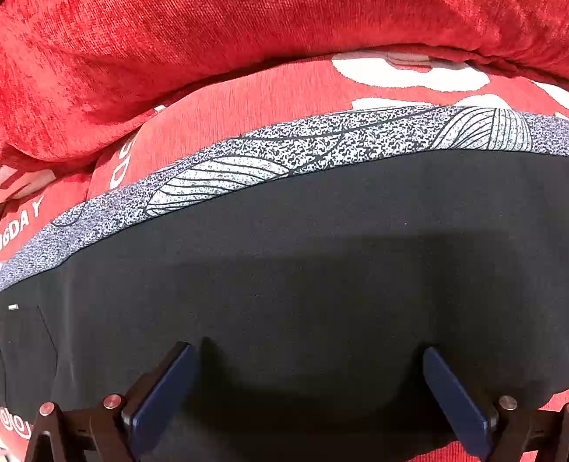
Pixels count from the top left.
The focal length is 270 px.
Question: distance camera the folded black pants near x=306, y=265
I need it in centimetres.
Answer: 11.8 cm.

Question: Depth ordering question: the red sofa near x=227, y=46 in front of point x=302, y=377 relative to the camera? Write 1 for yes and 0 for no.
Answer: 0

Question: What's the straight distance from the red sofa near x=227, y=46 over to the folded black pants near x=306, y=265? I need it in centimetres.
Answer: 15.5 cm.

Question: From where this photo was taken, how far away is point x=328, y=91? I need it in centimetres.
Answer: 16.2 cm.

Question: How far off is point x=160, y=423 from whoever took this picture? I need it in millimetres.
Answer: 67 mm.

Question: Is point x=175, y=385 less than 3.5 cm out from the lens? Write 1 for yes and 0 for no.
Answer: 0

